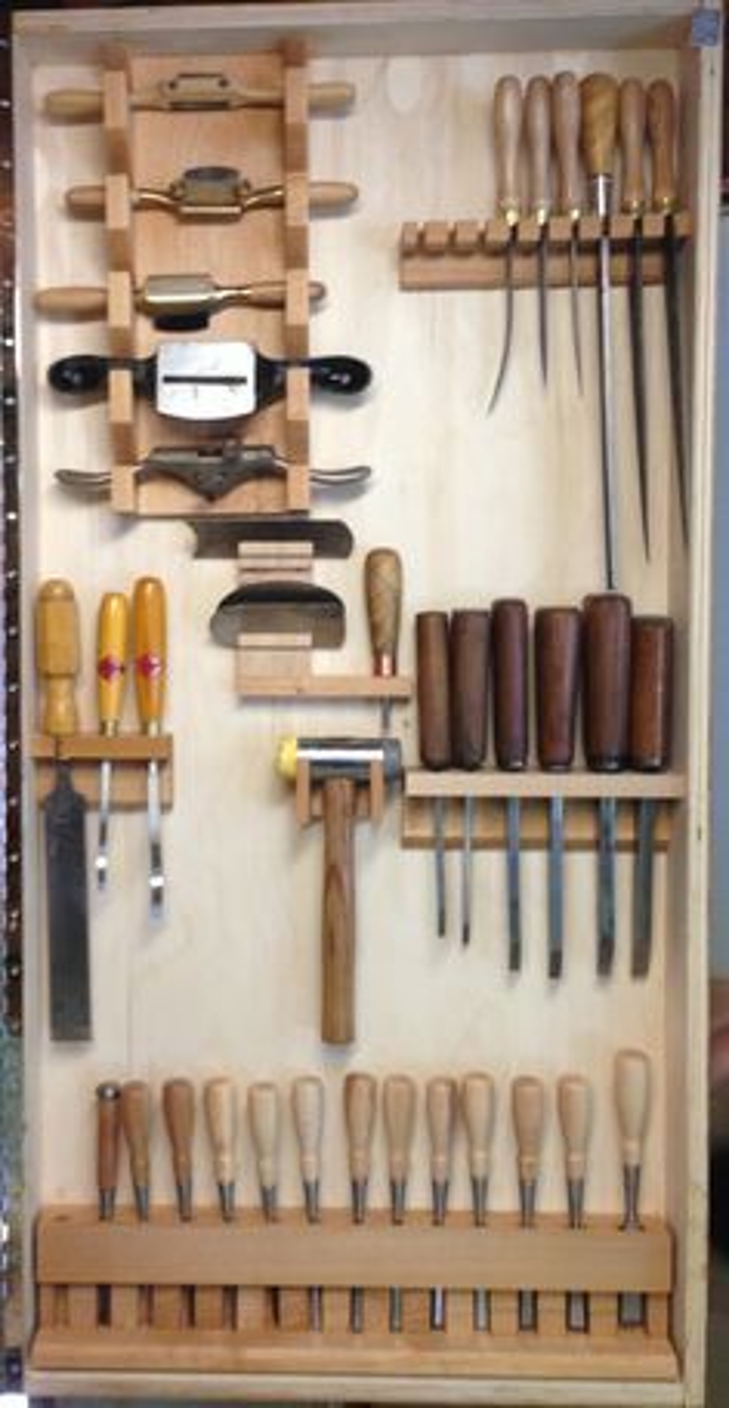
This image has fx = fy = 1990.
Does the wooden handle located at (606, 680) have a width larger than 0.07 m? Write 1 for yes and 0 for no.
0
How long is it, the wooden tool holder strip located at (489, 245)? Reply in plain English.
Roughly 0.23 m.
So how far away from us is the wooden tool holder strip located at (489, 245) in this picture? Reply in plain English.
About 1.56 m.
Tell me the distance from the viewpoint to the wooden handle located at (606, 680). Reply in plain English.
The depth is 1.56 m.
